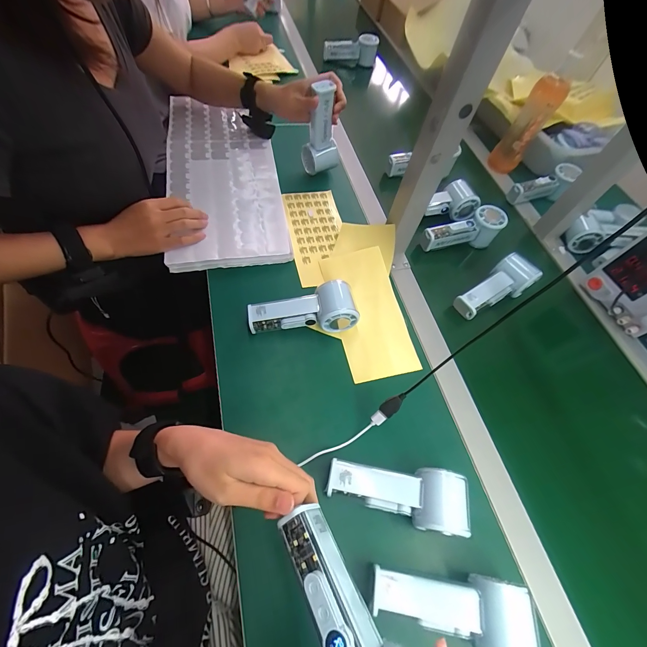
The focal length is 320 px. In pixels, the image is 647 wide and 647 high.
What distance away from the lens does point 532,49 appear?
979 mm

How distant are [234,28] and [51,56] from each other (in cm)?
66.4

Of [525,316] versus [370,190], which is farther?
[370,190]

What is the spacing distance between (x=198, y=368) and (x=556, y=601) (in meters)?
0.958

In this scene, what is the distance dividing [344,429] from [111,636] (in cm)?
27.5

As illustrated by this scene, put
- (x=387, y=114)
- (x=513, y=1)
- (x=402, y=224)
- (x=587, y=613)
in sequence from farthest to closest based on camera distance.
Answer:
(x=387, y=114) → (x=587, y=613) → (x=402, y=224) → (x=513, y=1)

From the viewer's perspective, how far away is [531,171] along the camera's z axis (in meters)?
0.764

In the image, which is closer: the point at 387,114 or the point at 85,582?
the point at 85,582

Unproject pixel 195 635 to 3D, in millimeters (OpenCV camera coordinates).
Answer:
(-153, 372, 382)

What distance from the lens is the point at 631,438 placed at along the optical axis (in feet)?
2.095

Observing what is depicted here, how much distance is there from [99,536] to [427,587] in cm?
30.7

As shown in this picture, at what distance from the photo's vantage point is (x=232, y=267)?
51.1 centimetres

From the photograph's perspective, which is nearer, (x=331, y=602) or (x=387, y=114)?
(x=331, y=602)

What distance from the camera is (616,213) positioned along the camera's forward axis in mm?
651

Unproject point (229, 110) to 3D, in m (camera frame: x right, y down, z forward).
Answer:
(-0.202, -0.456, 0.686)

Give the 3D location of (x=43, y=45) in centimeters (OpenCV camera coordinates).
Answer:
(-27.0, -26.8, 30.9)

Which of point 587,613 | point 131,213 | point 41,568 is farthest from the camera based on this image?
point 587,613

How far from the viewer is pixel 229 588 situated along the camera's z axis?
0.443m

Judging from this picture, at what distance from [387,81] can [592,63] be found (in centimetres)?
56.4

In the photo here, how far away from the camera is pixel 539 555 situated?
410 millimetres

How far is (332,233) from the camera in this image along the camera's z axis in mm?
579

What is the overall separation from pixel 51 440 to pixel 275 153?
2.121ft

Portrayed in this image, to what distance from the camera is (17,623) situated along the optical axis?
19.6 centimetres
